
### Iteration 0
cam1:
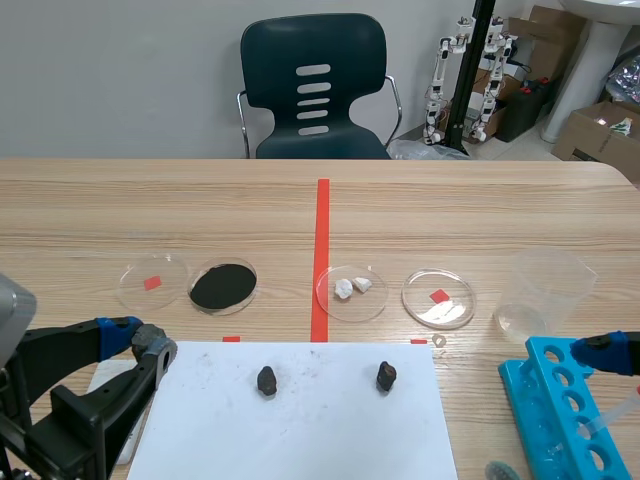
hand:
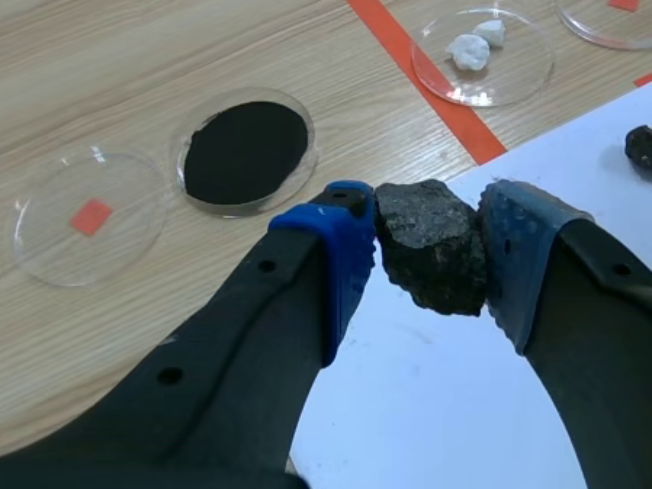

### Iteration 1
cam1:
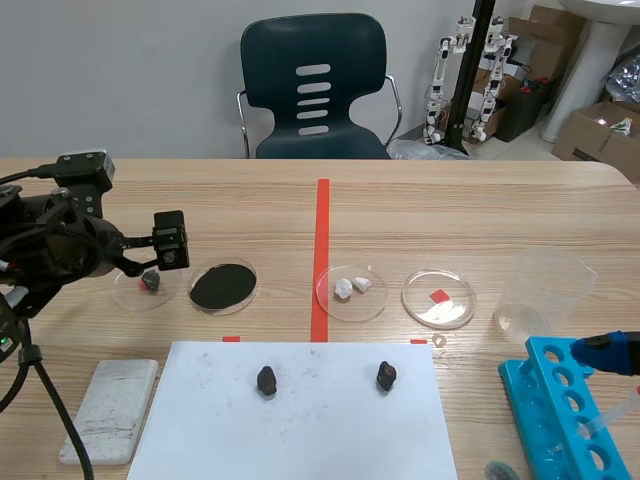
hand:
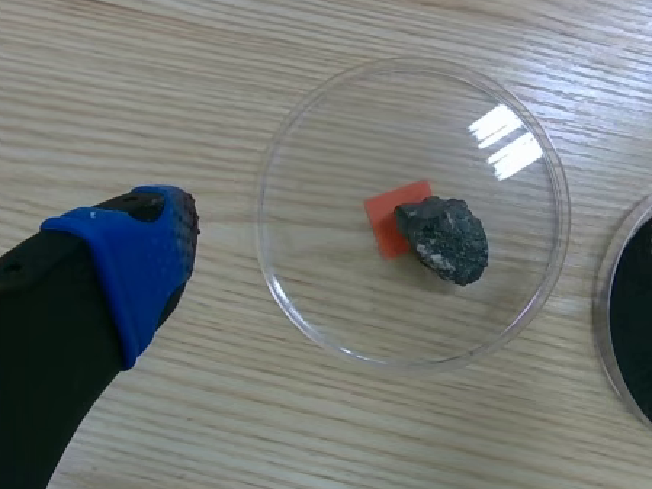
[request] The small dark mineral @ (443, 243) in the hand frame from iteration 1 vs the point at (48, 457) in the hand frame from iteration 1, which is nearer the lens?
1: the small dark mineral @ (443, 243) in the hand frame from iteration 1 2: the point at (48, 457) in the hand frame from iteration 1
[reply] 2: the point at (48, 457) in the hand frame from iteration 1
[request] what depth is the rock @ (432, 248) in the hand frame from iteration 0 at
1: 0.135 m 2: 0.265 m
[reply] 1: 0.135 m
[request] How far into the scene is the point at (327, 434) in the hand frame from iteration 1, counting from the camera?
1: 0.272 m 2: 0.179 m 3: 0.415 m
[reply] 2: 0.179 m
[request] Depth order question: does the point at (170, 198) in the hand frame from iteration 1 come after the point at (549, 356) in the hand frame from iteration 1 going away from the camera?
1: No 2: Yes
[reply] 1: No
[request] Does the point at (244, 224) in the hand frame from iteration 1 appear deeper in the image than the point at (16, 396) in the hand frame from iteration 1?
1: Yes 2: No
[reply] 1: Yes
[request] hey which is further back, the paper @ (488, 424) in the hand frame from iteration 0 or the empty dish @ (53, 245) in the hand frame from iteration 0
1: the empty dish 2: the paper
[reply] 1: the empty dish
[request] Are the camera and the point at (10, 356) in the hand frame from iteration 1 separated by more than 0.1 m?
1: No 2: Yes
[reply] 1: No
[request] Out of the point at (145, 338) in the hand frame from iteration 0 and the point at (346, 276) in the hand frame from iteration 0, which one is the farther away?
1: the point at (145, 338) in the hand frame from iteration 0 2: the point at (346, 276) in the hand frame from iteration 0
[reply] 1: the point at (145, 338) in the hand frame from iteration 0
